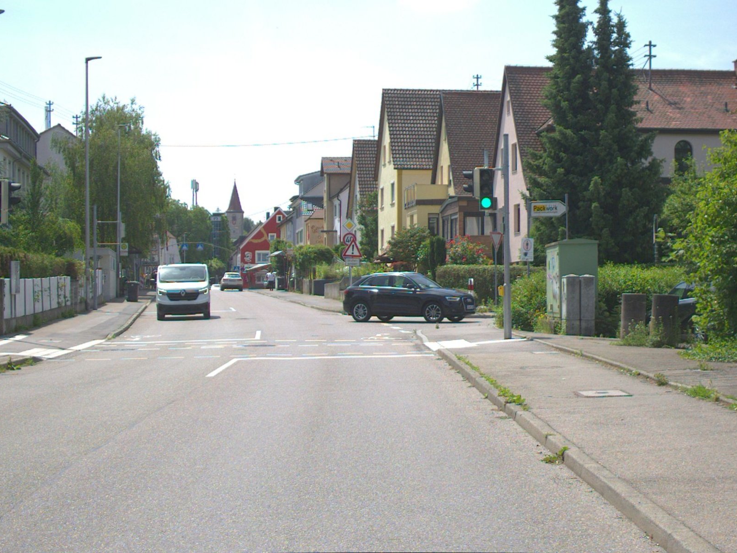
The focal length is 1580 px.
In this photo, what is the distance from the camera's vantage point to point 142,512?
32.1 ft

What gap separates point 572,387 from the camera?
18362 millimetres

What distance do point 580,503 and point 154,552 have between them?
2.95 metres

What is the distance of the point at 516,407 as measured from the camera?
54.4ft

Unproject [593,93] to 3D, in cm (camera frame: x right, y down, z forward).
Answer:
(837, -677, 5861)

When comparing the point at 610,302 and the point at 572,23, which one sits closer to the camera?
the point at 610,302

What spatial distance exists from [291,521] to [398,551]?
116 cm

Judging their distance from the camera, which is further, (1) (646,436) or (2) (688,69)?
(2) (688,69)

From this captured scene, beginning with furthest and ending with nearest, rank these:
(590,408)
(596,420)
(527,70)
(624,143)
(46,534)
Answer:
(527,70) → (624,143) → (590,408) → (596,420) → (46,534)

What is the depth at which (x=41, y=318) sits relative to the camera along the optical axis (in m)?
44.0

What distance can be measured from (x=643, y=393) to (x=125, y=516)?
8905 millimetres

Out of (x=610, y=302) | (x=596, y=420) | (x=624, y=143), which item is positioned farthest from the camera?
(x=624, y=143)

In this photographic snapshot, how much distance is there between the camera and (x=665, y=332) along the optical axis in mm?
28003

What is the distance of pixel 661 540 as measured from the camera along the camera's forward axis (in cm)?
847

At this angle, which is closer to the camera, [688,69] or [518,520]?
[518,520]

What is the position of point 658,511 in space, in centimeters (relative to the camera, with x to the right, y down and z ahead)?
(165, 133, 900)

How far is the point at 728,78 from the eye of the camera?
2934 inches

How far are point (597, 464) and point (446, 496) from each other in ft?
4.79

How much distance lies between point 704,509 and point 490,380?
11155 millimetres

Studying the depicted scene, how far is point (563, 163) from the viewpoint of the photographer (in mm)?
57987

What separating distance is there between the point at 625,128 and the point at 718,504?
49.3 metres

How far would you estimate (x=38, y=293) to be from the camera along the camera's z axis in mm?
43407

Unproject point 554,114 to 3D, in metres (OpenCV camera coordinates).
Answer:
(8.53, -7.34, 72.12)
